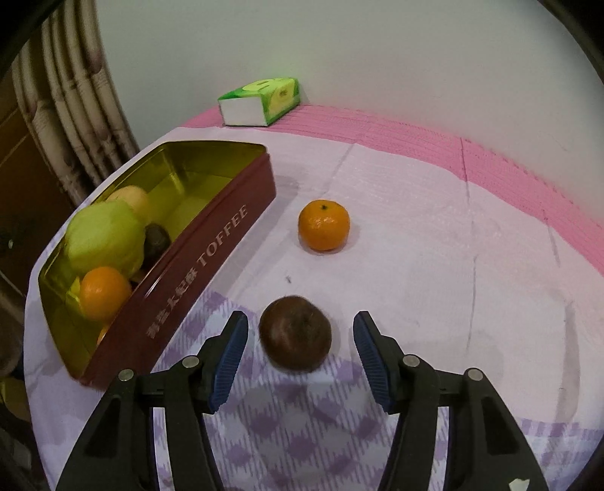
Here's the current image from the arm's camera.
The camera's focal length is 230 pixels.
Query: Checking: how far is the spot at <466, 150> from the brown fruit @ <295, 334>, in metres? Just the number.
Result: 0.362
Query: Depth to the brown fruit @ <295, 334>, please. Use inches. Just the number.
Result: 4.4
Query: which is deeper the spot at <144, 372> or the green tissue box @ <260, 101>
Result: green tissue box @ <260, 101>
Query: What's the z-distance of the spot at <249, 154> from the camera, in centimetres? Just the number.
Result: 20.4
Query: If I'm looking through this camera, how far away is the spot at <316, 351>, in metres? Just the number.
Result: 0.112
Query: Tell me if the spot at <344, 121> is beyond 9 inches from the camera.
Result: yes
